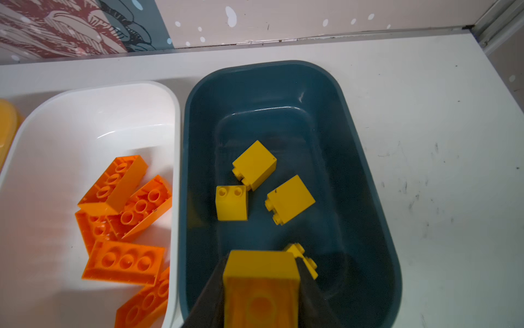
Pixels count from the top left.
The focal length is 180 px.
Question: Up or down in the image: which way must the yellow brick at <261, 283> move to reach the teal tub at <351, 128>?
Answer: up

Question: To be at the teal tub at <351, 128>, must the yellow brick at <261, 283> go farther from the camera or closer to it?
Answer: farther

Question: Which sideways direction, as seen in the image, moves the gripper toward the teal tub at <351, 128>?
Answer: right

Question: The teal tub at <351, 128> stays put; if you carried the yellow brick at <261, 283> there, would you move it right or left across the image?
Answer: right

